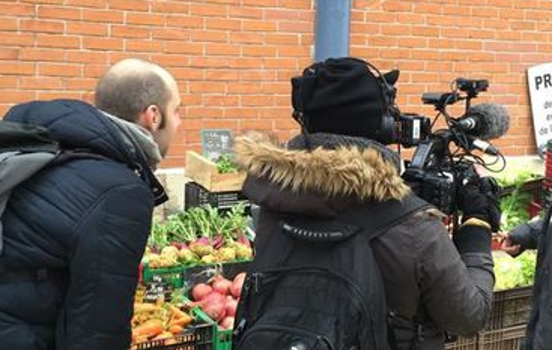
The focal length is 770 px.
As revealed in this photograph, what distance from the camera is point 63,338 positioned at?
2.05 metres

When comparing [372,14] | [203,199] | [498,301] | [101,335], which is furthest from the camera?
[372,14]

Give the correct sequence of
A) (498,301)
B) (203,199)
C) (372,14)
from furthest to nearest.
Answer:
(372,14)
(203,199)
(498,301)

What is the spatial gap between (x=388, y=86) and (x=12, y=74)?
4.00 m

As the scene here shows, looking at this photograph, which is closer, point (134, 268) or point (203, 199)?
point (134, 268)

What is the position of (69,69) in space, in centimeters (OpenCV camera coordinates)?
(-151, -77, 572)

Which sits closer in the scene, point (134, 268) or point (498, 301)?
point (134, 268)

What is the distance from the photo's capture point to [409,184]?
2.43 m

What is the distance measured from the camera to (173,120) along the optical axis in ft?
8.07

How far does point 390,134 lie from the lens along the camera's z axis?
222 centimetres

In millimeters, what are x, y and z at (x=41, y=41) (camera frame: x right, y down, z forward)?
(-1686, -963, 5601)

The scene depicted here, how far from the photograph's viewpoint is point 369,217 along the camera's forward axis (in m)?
2.13

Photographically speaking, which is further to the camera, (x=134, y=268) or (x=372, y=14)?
(x=372, y=14)

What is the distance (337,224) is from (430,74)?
5.17 metres

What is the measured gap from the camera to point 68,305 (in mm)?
2037

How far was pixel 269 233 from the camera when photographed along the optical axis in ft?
7.64

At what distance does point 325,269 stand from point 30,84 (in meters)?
4.10

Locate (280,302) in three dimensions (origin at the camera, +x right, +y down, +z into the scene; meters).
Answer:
(0.01, 0.36, 2.16)

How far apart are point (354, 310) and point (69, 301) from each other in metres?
0.74

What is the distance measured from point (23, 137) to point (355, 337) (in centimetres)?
103

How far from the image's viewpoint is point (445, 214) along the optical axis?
2.44m

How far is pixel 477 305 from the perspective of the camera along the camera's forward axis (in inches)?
87.7

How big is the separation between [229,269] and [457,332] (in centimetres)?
231
